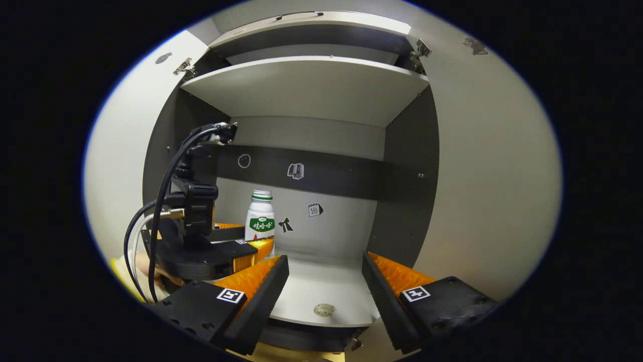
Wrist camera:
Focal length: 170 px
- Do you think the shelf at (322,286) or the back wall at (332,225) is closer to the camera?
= shelf
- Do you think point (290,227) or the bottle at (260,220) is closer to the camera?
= bottle at (260,220)
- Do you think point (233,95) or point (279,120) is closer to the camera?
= point (233,95)
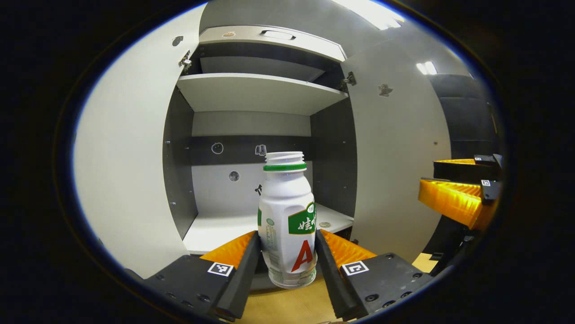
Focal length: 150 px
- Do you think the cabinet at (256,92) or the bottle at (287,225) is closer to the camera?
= bottle
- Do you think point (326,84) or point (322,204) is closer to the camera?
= point (326,84)
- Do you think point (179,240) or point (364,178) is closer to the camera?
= point (179,240)
